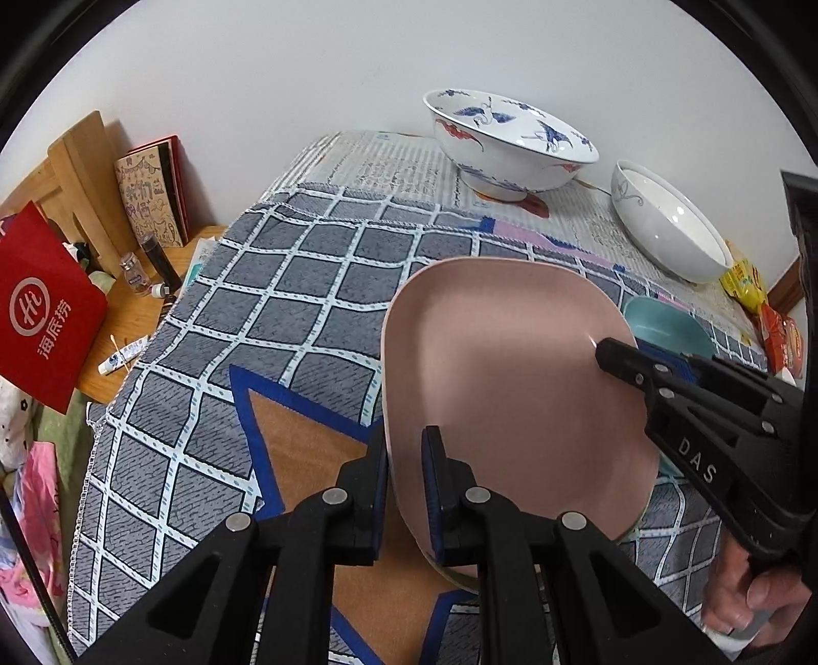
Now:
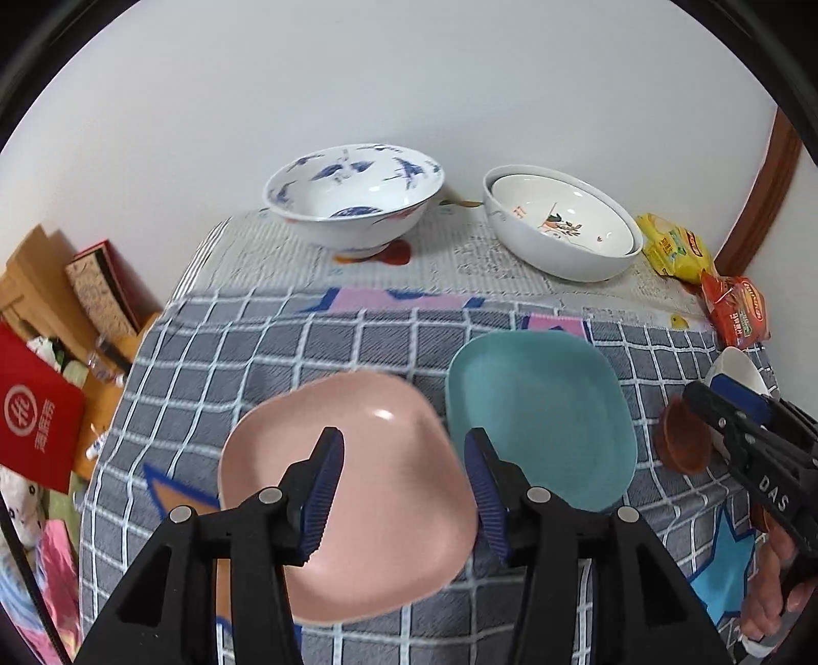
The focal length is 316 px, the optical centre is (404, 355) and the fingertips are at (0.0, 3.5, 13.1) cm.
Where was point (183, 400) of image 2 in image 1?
[298, 293]
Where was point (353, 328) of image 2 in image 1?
[525, 256]
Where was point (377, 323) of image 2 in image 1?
[547, 258]
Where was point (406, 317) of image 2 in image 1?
[573, 261]
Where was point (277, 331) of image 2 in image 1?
[437, 238]
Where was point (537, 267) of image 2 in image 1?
[653, 256]
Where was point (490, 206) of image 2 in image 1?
[627, 189]
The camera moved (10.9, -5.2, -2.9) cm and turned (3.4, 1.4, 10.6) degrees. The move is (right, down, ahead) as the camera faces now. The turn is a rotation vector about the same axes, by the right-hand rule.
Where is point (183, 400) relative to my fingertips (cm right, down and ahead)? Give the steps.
Same point in image 1: (298, 293)
Lens distortion: too large to triangulate
Depth ≈ 21.2 cm
Right of the camera ≈ -18.3 cm
Down from the camera ≈ 3.7 cm
From the fingertips = (right, down, depth) - fingertips = (-18.3, 3.7, 21.2) - (0.0, 3.5, 13.1) = (-18.3, 0.2, 8.1) cm
Between the fingers? no
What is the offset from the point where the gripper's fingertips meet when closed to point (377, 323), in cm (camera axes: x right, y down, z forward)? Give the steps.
Same point in image 1: (547, 258)
Lens distortion: too large to triangulate
Depth ≈ 24.6 cm
Right of the camera = (x - centre x) × depth / focal length = (377 - 404) × 24.6 / 316 = -2.1 cm
Down from the camera = (y - centre y) × depth / focal length = (323 - 355) × 24.6 / 316 = -2.5 cm
From the fingertips = (right, down, depth) - fingertips = (-2.1, -2.5, 24.6) - (0.0, 3.5, 13.1) = (-2.1, -6.0, 11.5) cm
Between the fingers? no
